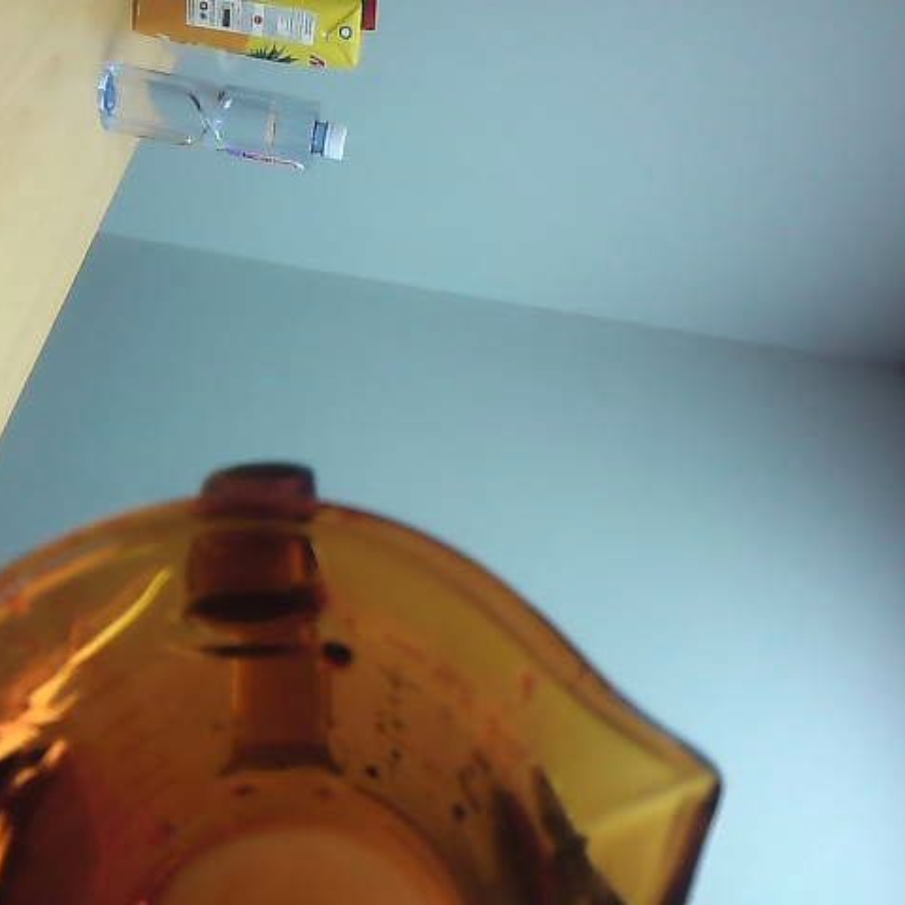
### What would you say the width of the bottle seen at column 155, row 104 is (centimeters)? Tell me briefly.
For the bottle seen at column 155, row 104, the width is 5.6 centimeters.

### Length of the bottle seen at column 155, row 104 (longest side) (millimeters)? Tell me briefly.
The longest measurement of the bottle seen at column 155, row 104 is around 234 millimeters.

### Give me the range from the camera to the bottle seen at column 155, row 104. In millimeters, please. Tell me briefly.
The camera sees the bottle seen at column 155, row 104 at a depth of 811 millimeters.

